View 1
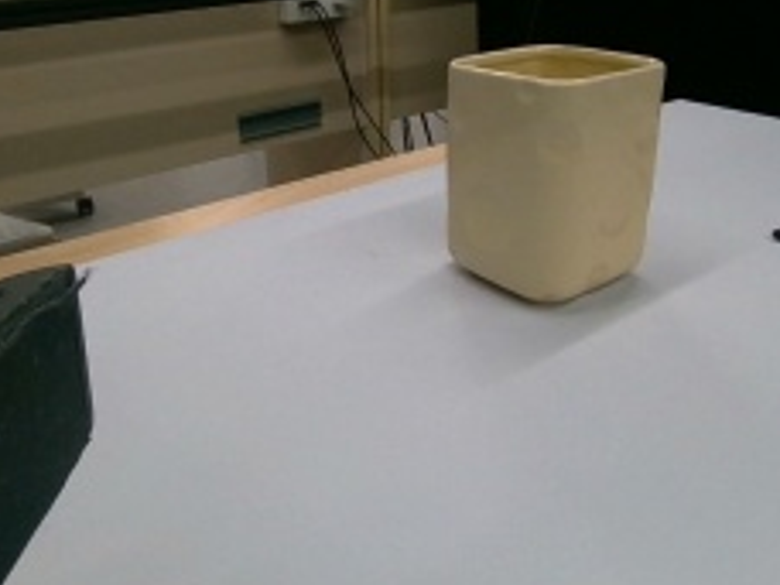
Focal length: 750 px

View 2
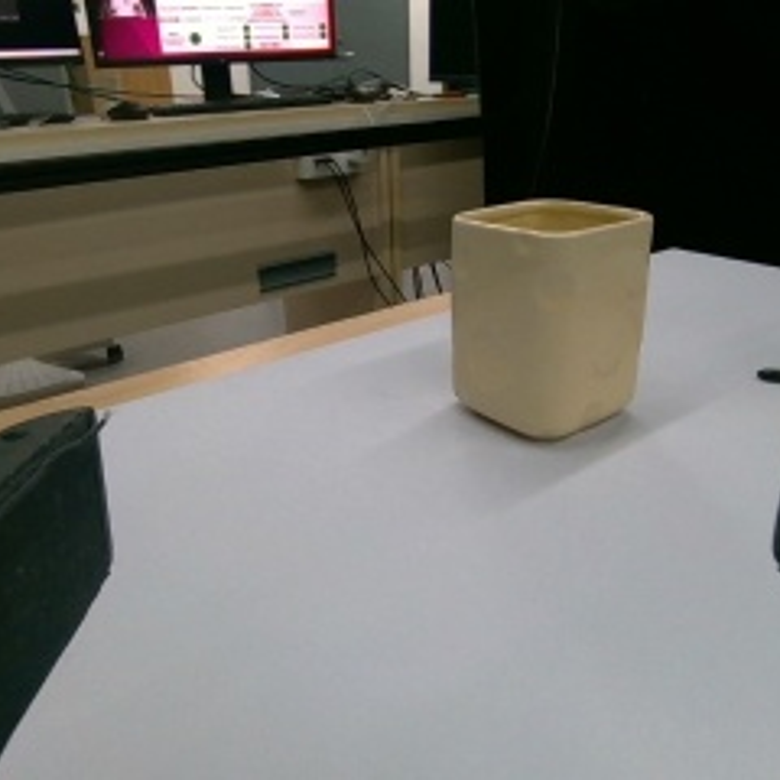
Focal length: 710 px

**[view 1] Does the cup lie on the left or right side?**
right

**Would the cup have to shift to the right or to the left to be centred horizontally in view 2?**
left

